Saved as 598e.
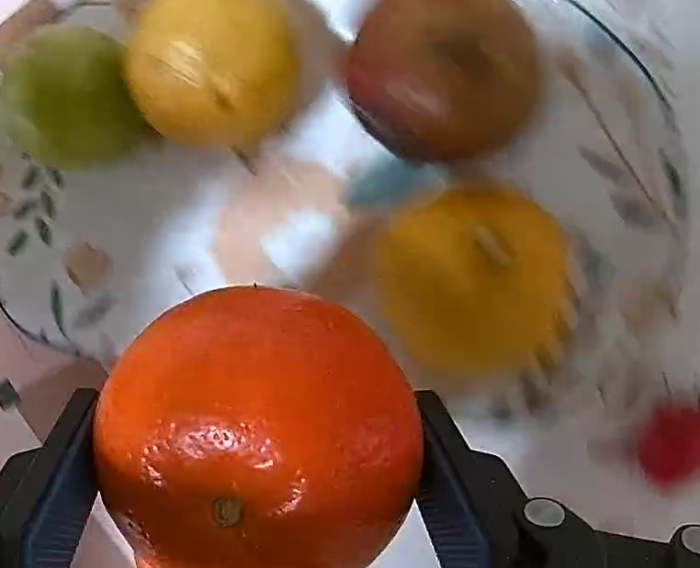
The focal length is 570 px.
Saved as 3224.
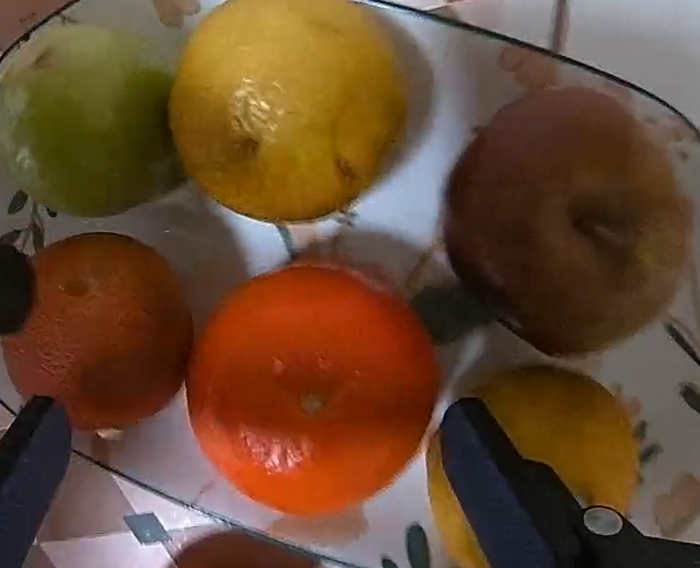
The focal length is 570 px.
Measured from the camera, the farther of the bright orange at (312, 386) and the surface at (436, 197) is the surface at (436, 197).
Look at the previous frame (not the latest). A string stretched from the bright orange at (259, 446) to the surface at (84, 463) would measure 0.035 m.
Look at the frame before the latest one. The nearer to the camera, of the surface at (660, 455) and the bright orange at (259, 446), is the bright orange at (259, 446).
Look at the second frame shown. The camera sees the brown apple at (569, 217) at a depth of 0.115 m.
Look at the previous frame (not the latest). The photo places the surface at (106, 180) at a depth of 0.215 m.
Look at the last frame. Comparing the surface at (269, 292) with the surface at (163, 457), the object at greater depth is the surface at (163, 457).
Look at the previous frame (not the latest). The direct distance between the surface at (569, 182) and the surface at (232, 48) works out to 0.123 m.
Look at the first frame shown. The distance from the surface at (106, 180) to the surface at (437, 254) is 0.147 m.
